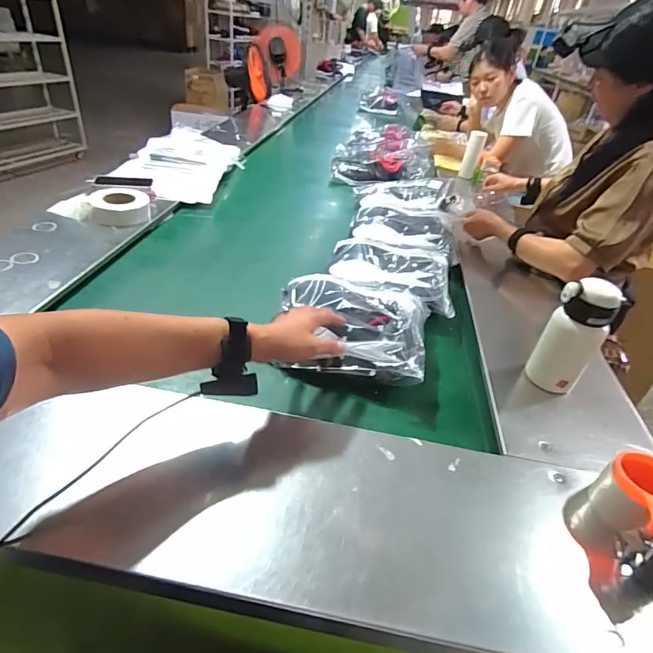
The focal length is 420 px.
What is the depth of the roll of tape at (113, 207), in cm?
105.8
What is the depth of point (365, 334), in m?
0.709
